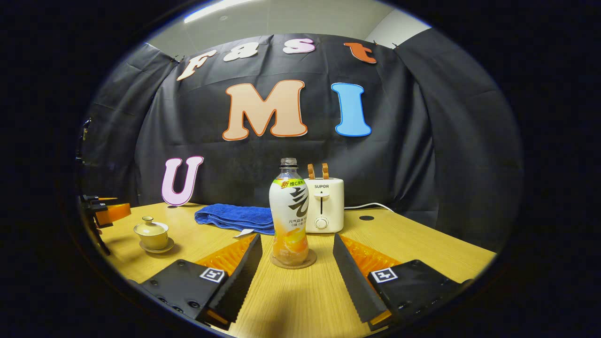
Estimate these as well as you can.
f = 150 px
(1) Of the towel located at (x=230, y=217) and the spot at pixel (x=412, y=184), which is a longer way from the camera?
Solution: The spot at pixel (x=412, y=184)
